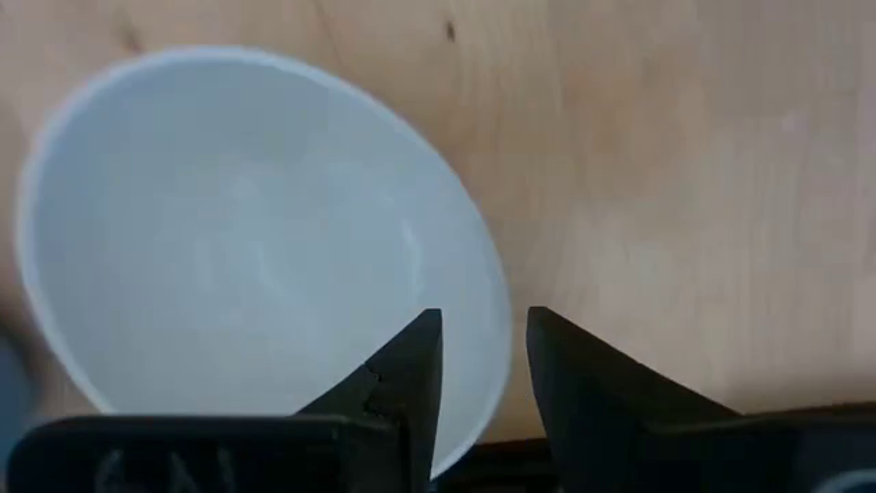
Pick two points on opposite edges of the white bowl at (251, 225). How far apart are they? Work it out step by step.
Real span ≈ 15.6 cm
Edge pixels: (19, 200), (505, 293)
Apparent span = √((505 − 19)² + (293 − 200)²) = 495 px
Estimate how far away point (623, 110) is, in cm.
16.1
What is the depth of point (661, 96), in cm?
15.8
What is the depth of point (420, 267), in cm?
18.6
